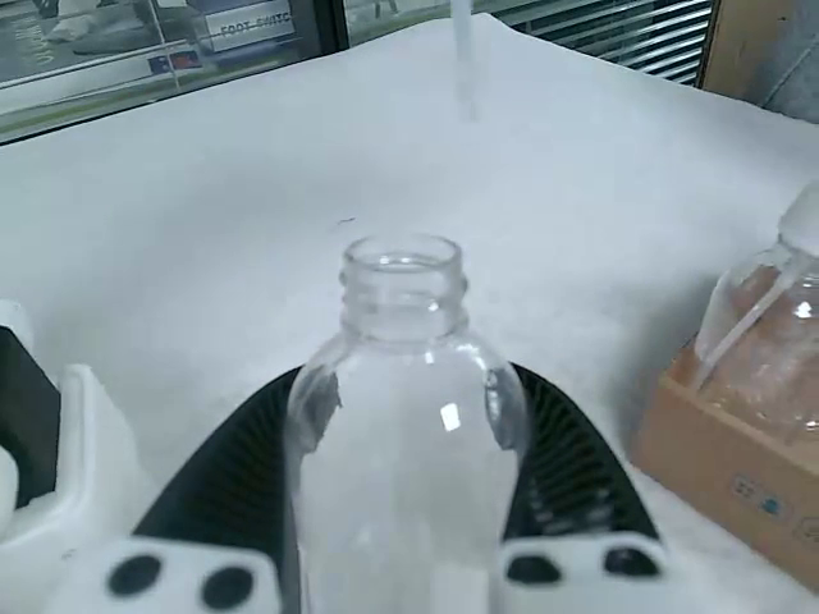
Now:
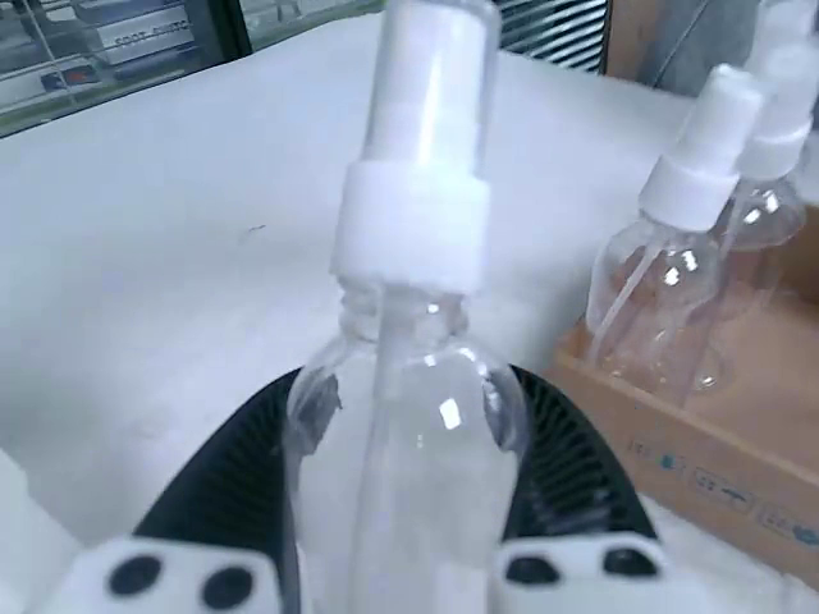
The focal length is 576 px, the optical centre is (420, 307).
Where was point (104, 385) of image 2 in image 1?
[197, 362]
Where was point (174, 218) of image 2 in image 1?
[269, 205]
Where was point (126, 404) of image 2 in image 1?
[217, 383]
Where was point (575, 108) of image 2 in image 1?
[677, 122]
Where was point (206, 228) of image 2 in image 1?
[299, 218]
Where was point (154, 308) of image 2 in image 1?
[247, 292]
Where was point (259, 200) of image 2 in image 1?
[350, 194]
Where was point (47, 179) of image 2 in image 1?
[153, 159]
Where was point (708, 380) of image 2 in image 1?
[816, 424]
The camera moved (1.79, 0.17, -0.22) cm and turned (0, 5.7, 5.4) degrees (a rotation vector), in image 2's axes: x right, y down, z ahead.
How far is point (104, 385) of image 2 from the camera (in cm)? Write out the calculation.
Same point in image 1: (197, 362)
Lens distortion: small
Corrected for the turn = (197, 362) rotated by (0, -5.7, -5.4) degrees = (135, 389)
Shift in x = 135 - 104 = 31 px
Pixels from centre = 135 - 420 = -285 px
Depth = (focal length * move right - pixels from centre * move ahead) / shift = (576 * 1.79 - (-285) * (-0.22)) / 31 = (1031.04 - 62.7) / 31 = 968.34 / 31 = 31.2 cm
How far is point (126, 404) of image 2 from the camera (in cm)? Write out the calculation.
Same point in image 1: (217, 383)
Lens distortion: small
Corrected for the turn = (217, 383) rotated by (0, -5.7, -5.4) degrees = (159, 408)
Shift in x = 159 - 126 = 33 px
Pixels from centre = 159 - 420 = -261 px
Depth = (focal length * move right - pixels from centre * move ahead) / shift = (576 * 1.79 - (-261) * (-0.22)) / 33 = (1031.04 - 57.42) / 33 = 973.62 / 33 = 29.5 cm
